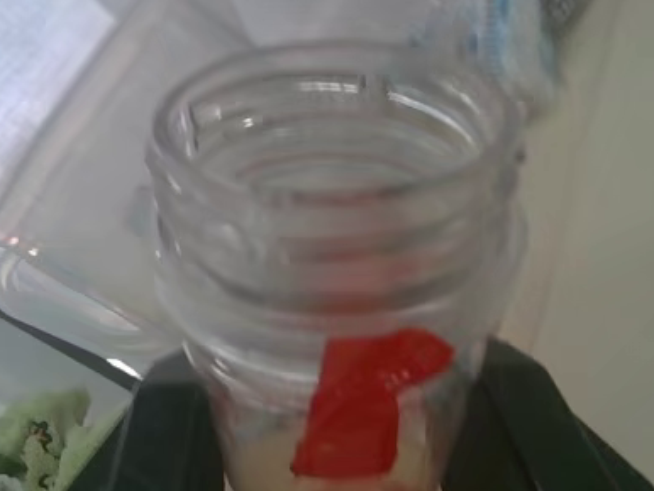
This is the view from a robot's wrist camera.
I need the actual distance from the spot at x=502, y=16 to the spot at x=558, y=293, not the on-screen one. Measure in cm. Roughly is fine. 22 cm.
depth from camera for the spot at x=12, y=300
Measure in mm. 420 mm.
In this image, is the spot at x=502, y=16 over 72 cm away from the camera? No.
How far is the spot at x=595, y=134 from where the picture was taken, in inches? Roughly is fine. 17 in.
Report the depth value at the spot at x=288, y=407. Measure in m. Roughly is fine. 0.07 m.
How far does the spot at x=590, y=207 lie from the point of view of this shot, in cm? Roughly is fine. 39 cm.
